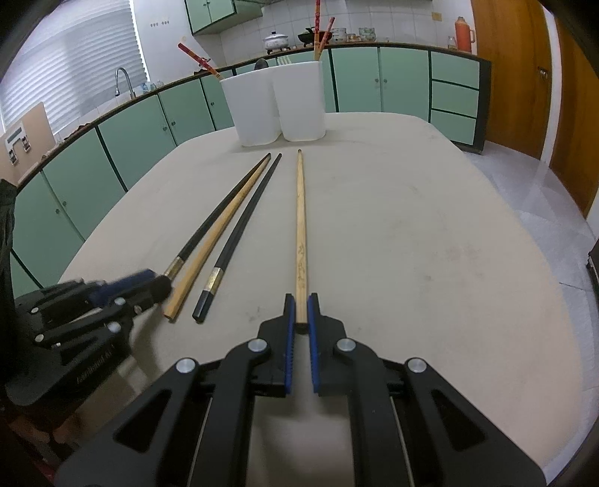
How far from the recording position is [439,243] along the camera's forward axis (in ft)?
0.480

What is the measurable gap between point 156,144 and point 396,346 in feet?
5.539

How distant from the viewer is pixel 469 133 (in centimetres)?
120.0

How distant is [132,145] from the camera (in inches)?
42.20

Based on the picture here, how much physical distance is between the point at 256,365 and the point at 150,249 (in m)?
0.188

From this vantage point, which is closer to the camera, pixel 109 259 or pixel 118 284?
pixel 118 284

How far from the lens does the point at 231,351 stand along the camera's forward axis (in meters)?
0.070

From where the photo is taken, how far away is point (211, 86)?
148.1 cm

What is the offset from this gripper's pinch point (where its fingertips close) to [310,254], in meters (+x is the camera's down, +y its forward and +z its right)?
(-0.030, 0.030, 0.006)

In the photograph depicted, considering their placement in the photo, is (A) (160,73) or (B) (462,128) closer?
(B) (462,128)

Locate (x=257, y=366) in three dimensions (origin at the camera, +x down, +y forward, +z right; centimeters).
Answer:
(4.1, 6.9, -1.5)

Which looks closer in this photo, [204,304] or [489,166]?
[204,304]

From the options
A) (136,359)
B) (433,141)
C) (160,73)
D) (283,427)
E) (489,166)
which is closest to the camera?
(283,427)

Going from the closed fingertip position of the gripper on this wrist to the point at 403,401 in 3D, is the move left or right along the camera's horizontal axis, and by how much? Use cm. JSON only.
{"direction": "right", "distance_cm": 3.2}

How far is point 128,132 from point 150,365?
5.091 feet

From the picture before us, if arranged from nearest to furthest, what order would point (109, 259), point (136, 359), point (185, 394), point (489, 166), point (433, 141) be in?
point (185, 394) → point (136, 359) → point (109, 259) → point (433, 141) → point (489, 166)

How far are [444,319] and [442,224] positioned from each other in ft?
0.276

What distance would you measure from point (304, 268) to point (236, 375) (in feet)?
0.301

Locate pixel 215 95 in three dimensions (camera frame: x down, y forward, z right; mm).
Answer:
(-1276, 1555, -727)

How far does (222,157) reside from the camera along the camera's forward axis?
0.334 metres

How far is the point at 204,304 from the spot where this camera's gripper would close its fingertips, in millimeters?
63

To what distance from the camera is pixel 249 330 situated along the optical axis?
0.124 m

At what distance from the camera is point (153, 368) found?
108 millimetres

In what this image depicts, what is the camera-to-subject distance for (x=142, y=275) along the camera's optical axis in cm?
14.2

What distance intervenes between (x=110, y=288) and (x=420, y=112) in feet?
6.059

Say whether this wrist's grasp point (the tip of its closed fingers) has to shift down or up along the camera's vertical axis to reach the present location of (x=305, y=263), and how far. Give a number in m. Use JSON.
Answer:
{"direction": "up", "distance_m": 0.025}

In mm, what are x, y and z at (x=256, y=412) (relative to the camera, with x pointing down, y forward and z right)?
(81, 90, -22)
